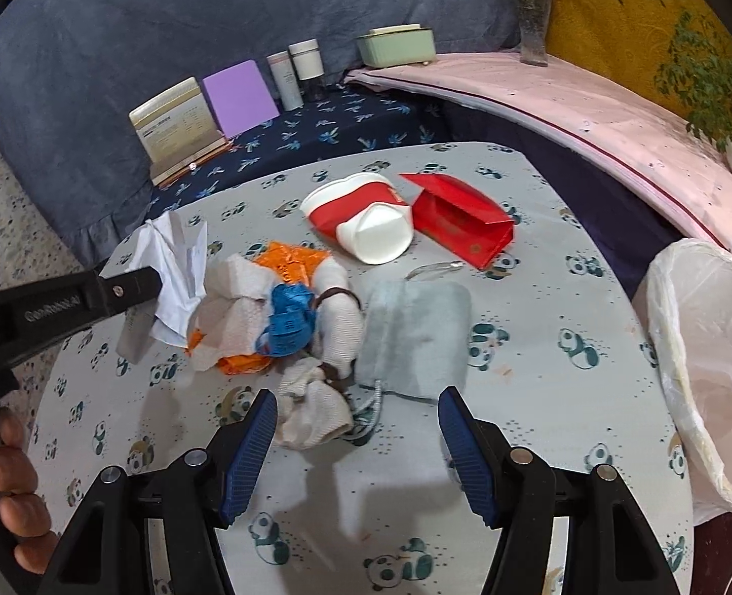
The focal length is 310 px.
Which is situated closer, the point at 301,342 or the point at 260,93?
the point at 301,342

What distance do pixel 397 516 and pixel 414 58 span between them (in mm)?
939

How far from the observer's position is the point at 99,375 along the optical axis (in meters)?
0.239

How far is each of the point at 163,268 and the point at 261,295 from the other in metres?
0.078

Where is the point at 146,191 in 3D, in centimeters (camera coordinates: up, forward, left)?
(31.9, 71.3, 63.1)

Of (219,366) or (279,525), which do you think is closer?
(279,525)

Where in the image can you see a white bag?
(705,362)

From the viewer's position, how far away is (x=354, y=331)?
0.597ft

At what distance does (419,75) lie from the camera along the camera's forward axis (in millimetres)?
554

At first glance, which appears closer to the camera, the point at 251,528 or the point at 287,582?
the point at 287,582

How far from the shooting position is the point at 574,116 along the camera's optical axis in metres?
0.313

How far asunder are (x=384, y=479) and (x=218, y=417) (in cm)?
12.1

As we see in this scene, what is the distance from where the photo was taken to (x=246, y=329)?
7.81 inches

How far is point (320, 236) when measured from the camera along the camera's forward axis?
0.290m

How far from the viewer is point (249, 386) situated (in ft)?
0.655

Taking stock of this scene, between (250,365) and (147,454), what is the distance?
119mm

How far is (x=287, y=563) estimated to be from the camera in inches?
4.76

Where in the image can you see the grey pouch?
(417, 331)

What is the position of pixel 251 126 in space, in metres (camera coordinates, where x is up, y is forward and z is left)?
(0.473, 0.731, 0.308)
